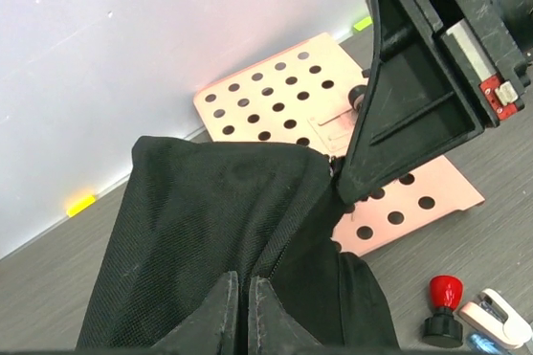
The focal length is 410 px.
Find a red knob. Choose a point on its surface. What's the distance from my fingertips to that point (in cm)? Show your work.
Where the fingertips would meet: pixel (238, 281), depth: about 14.9 cm
Red knob: pixel (446, 286), depth: about 46.3 cm
Forward = object depth - fingertip depth = 46.3 - 14.9 = 31.4 cm
Right of the fingertips: about 22.7 cm
Down from the fingertips: about 4.5 cm
Total distance = sqrt(forward^2 + right^2 + down^2) = sqrt(31.4^2 + 22.7^2 + 4.5^2) = 39.0 cm
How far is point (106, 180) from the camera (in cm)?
71.1
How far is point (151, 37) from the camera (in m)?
0.591
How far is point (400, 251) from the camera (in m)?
0.530
